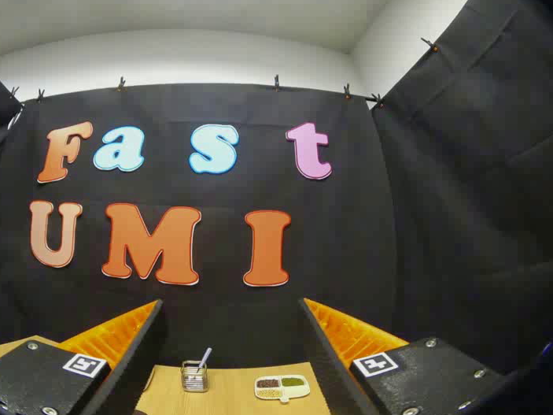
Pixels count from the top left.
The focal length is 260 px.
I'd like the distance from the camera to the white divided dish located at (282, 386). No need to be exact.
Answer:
About 55 cm from the camera.
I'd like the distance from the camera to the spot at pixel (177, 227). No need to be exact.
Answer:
About 75 cm from the camera.
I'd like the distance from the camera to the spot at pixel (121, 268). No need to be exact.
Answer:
About 68 cm from the camera.
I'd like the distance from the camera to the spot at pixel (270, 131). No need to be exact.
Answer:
About 94 cm from the camera.
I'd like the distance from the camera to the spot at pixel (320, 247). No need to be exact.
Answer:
About 83 cm from the camera.
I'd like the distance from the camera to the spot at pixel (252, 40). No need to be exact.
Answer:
About 166 cm from the camera.
